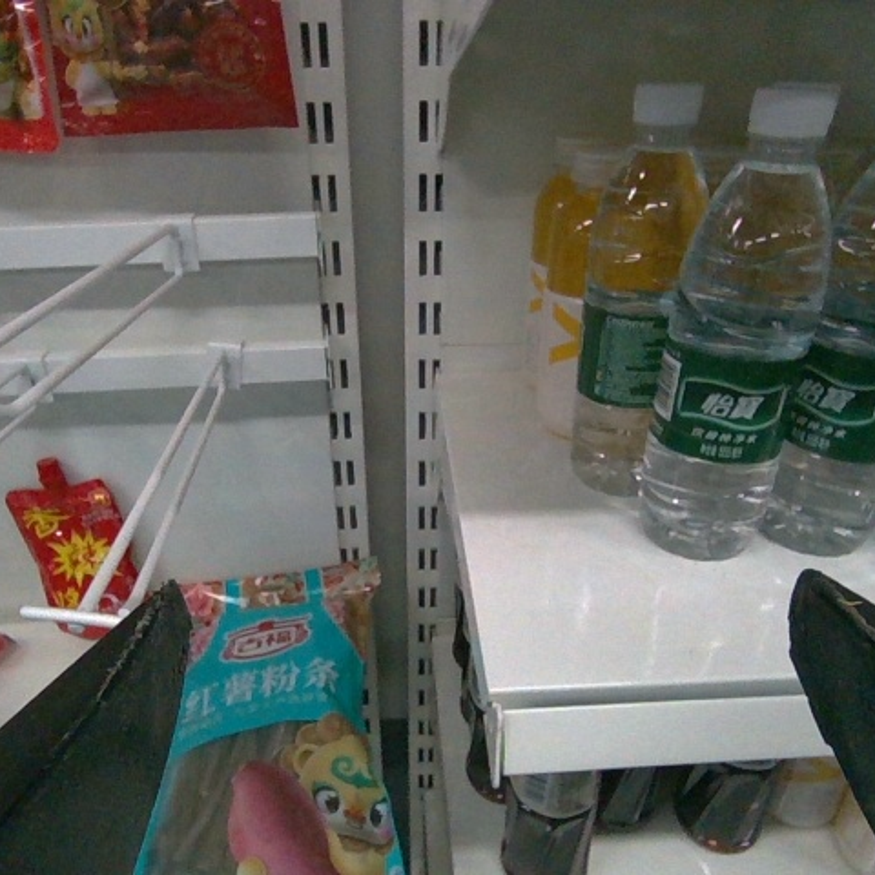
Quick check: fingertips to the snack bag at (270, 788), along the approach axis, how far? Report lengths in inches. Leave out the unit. 9.1
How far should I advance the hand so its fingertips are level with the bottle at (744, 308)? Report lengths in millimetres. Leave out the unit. 236
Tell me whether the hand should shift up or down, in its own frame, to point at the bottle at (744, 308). down
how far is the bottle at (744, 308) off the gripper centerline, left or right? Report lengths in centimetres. right: 13.6
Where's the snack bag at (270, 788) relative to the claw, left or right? left
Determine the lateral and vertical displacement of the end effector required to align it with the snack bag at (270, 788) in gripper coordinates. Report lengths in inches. left: 4.3; down: 14.5
